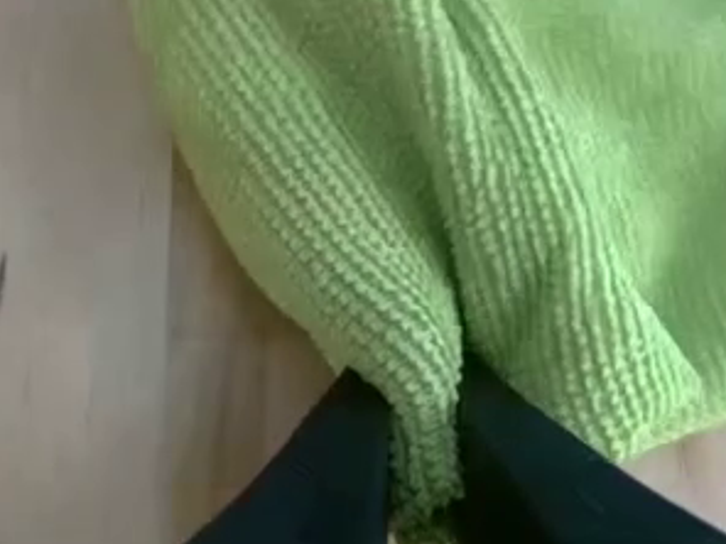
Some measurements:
What's the depth to pixel column 339, row 295?
The camera is 3.8 inches from pixel column 339, row 295.

Of pixel column 553, row 461 and pixel column 607, row 292, which sits deeper in the scene?
Pixel column 607, row 292 is the farther one.

Along the viewing direction, how far away is pixel column 401, row 430?
About 3.6 inches from the camera.

